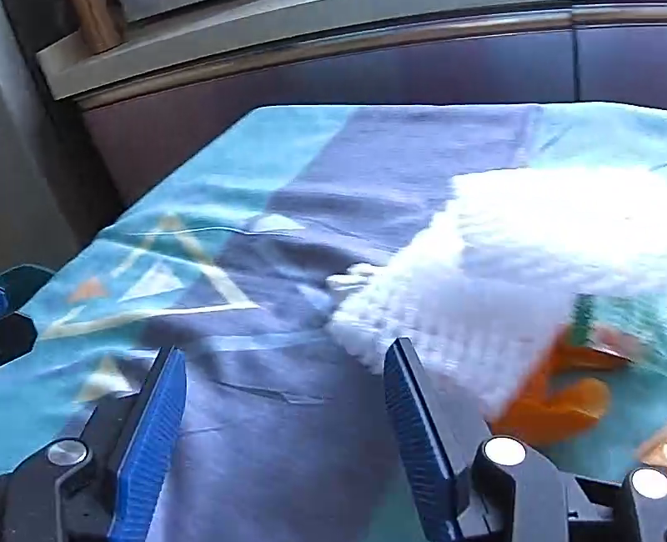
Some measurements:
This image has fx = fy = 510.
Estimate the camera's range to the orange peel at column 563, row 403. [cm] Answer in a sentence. Along the camera's viewing axis, the orange peel at column 563, row 403 is 17.1cm out.
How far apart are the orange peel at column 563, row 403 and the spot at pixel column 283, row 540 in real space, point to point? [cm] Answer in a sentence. The segment joining the orange peel at column 563, row 403 and the spot at pixel column 283, row 540 has a length of 11.5cm.
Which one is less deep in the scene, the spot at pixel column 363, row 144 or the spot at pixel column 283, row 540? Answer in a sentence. Comparing the spot at pixel column 363, row 144 with the spot at pixel column 283, row 540, the nearer to the camera is the spot at pixel column 283, row 540.
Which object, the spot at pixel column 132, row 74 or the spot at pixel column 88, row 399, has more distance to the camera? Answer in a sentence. Checking the spot at pixel column 132, row 74 against the spot at pixel column 88, row 399, the farther from the camera turns out to be the spot at pixel column 132, row 74.
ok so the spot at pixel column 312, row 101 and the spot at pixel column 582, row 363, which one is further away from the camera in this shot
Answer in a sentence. Of the spot at pixel column 312, row 101 and the spot at pixel column 582, row 363, the one farther from the camera is the spot at pixel column 312, row 101.
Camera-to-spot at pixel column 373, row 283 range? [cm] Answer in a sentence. The image puts the spot at pixel column 373, row 283 at a depth of 20.0cm.
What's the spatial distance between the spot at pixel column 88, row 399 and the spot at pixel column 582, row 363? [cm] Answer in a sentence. The distance from the spot at pixel column 88, row 399 to the spot at pixel column 582, row 363 is 24.4cm.
